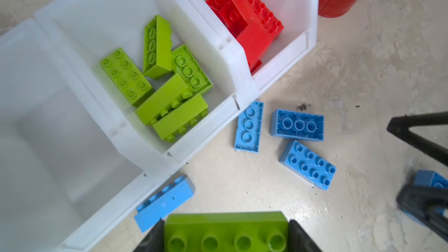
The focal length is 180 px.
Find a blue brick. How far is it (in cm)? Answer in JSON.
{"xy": [247, 142], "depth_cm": 23.3}
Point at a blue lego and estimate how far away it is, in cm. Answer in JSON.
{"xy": [303, 162], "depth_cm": 22.4}
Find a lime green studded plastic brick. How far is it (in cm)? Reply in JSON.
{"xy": [222, 248], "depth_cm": 8.5}
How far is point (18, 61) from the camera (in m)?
0.165
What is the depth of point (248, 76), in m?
0.190
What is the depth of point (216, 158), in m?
0.234
